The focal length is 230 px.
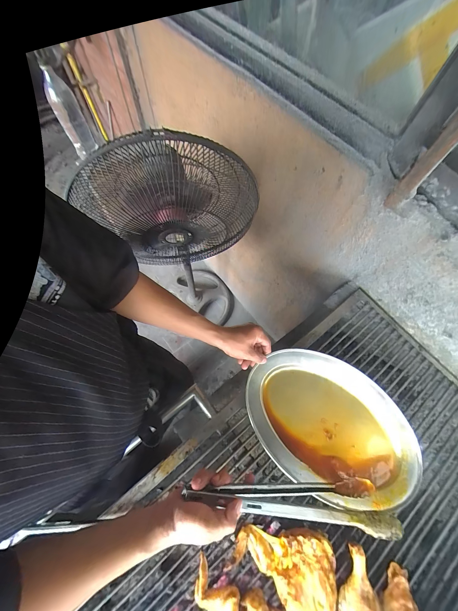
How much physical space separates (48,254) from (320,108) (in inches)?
21.81

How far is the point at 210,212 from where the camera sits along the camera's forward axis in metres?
0.677

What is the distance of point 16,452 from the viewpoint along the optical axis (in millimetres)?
193

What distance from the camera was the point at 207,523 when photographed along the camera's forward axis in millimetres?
323

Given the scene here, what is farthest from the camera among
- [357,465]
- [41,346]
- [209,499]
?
[357,465]

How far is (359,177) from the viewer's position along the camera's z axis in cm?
47.0

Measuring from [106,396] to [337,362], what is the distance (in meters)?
0.464

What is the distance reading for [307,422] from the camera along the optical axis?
499 mm

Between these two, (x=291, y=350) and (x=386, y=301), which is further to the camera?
(x=386, y=301)

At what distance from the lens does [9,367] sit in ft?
0.639

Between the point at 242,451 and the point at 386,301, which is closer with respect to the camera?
the point at 242,451

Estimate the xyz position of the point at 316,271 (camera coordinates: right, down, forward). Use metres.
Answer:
(0.295, -0.115, 0.763)

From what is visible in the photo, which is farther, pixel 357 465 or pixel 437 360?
pixel 437 360

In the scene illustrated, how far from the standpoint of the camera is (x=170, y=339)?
136.3 centimetres

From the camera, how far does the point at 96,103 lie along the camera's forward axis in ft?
3.721

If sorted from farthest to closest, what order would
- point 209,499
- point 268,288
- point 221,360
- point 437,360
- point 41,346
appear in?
point 221,360
point 268,288
point 437,360
point 209,499
point 41,346

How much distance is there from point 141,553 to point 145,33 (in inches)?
44.97

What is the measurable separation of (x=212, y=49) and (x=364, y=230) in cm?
55.2

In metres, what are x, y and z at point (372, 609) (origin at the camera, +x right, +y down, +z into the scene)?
(0.237, 0.505, 0.374)

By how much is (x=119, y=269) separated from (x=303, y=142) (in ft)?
1.567

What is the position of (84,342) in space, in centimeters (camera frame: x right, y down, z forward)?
(-17.5, 4.5, 27.3)

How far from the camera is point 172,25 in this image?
578 mm

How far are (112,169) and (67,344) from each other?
1.356 ft
